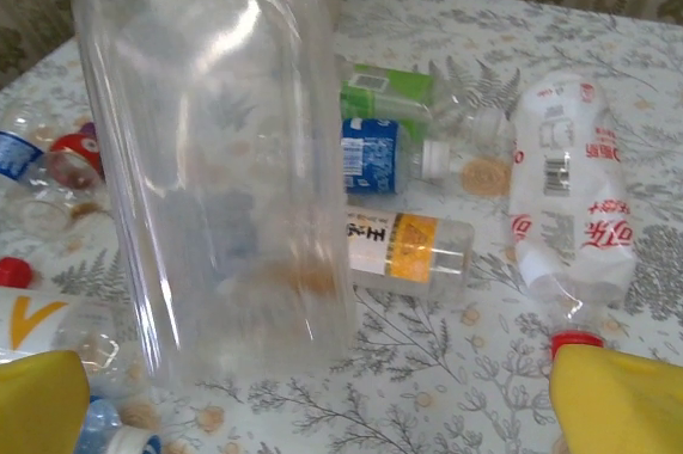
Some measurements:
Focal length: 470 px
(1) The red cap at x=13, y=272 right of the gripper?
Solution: nope
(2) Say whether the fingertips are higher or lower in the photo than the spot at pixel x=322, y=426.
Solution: higher
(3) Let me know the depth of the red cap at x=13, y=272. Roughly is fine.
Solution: 40 cm
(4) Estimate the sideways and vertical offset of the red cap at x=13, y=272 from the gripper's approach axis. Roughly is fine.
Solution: left by 26 cm, then down by 16 cm
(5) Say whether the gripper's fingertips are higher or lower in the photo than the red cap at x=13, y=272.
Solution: lower
